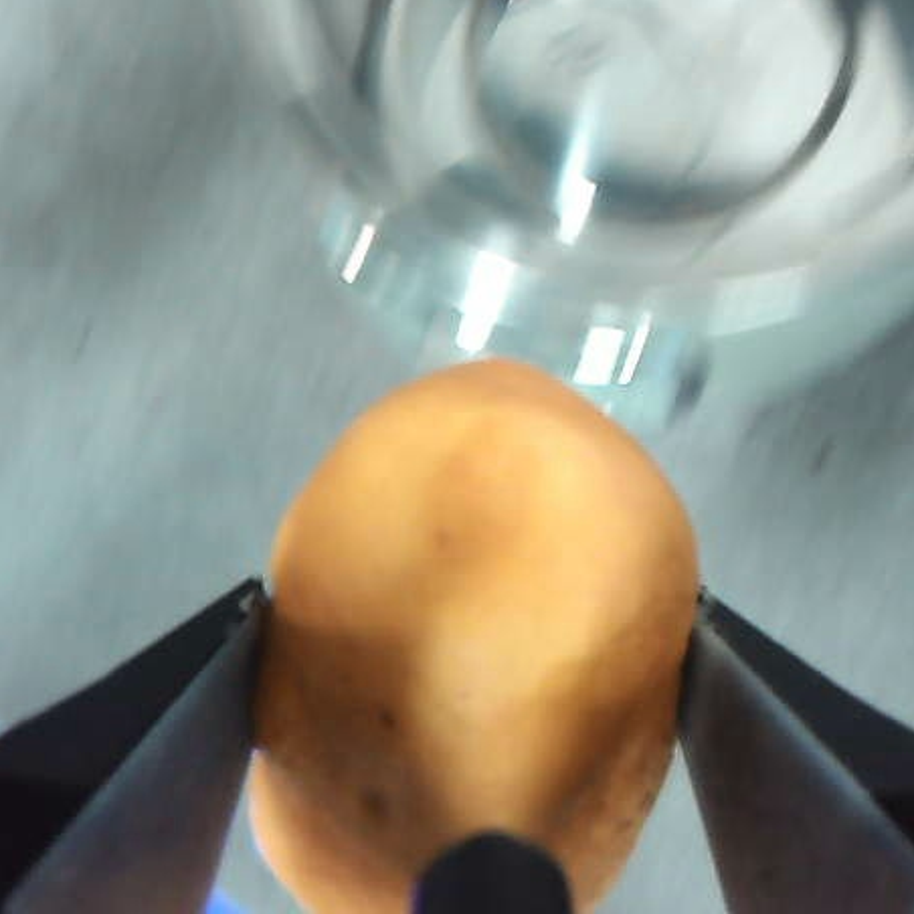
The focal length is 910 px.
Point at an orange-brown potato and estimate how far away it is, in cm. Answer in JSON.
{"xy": [486, 575], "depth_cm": 9.8}
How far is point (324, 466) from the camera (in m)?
0.116
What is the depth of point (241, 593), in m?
0.120
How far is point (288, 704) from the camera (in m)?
0.109
